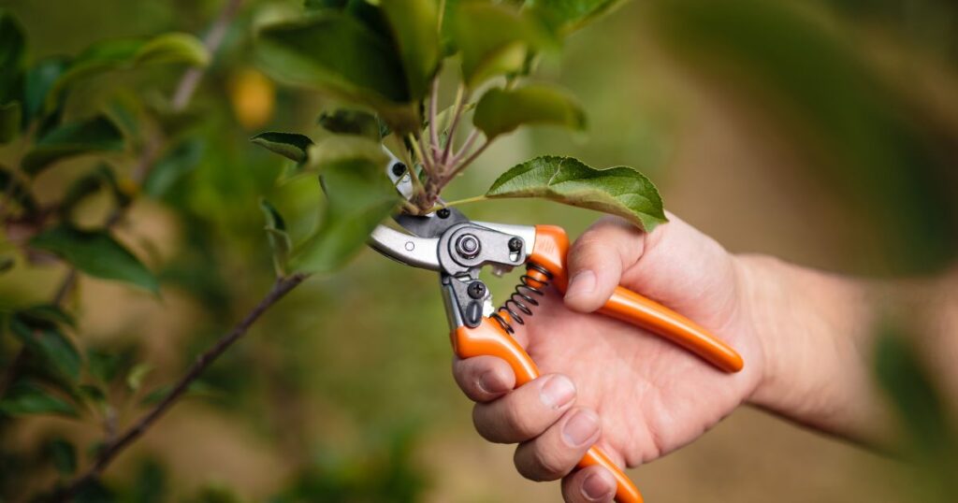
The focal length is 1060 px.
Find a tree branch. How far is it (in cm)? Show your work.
Location: (182, 384)
Endpoints: (55, 499), (303, 273)
Apparent span = √((303 − 55)² + (499 − 273)²) = 336 px
Physical span ≈ 14.2 cm
Depth = focal length × physical span ÷ apparent span = 1060 × 14.2 ÷ 336 = 44.8 cm
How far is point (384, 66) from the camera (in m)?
0.346
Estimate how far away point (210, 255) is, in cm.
66.3
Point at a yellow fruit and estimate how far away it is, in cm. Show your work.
Location: (252, 98)
Endpoints: (247, 68), (256, 127)
Apparent span = √((256 − 247)² + (127 − 68)²) = 60 px
Physical span ≈ 4.1 cm
Depth = focal length × physical span ÷ apparent span = 1060 × 4.1 ÷ 60 = 72.4 cm
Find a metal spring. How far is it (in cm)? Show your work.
Location: (523, 297)
Endpoints: (502, 326), (544, 267)
Apparent span = √((544 − 502)² + (326 − 267)²) = 72 px
Physical span ≈ 3.3 cm
Depth = focal length × physical span ÷ apparent span = 1060 × 3.3 ÷ 72 = 48.6 cm
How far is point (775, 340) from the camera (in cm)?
57.3
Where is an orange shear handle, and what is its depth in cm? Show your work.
Location: (636, 306)
Endpoints: (534, 244), (740, 369)
Apparent span = √((740 − 534)² + (369 − 244)²) = 241 px
Physical span ≈ 11.0 cm
Depth = focal length × physical span ÷ apparent span = 1060 × 11.0 ÷ 241 = 48.4 cm
